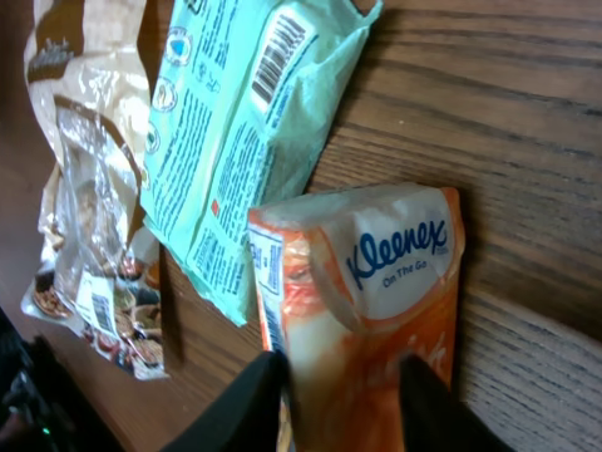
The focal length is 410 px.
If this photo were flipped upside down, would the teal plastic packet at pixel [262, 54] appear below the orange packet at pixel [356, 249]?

yes

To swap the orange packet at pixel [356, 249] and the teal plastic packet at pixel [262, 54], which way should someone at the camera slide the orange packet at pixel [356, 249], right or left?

left

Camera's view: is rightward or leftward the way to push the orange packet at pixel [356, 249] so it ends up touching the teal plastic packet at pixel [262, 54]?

leftward

